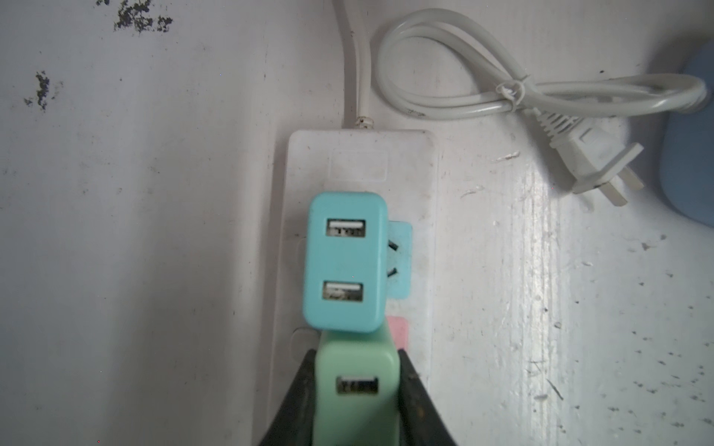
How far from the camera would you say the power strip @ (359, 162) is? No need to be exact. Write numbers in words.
thirteen centimetres
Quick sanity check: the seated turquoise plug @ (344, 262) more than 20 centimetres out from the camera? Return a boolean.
false
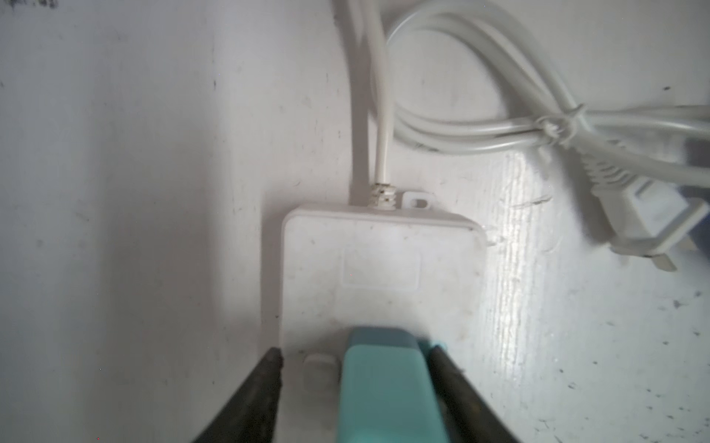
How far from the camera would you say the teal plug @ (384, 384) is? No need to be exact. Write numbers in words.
seven centimetres
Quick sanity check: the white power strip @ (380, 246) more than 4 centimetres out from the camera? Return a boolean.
true
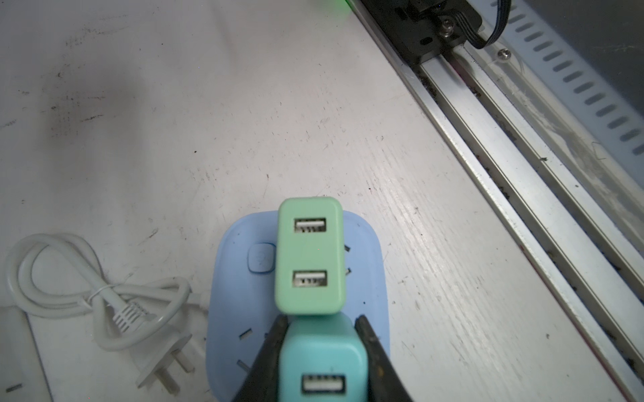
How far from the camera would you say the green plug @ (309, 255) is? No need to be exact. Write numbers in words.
eight centimetres
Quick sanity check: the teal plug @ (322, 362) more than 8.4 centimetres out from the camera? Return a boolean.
false
